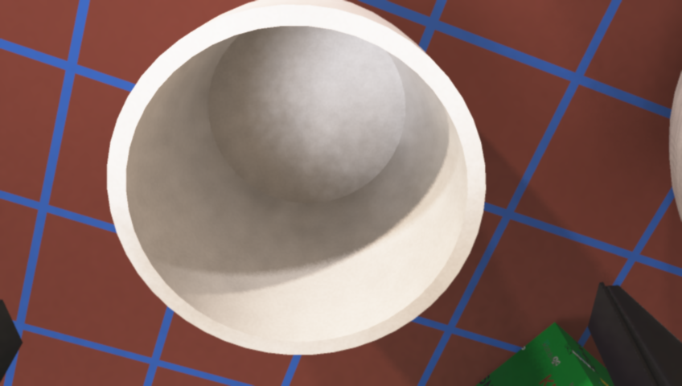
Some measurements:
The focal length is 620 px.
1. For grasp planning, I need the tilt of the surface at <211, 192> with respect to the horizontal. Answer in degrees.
Around 85 deg.
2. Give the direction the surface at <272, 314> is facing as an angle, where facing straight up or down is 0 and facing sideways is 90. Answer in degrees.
Around 89 deg.
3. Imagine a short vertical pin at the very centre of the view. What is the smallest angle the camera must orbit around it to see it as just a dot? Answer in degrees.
Around 22 deg.
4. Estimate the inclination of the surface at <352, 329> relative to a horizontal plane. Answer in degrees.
Around 88 deg.
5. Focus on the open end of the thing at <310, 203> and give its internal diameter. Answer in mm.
Around 79 mm.
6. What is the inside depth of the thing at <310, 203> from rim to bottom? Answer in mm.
Around 78 mm.
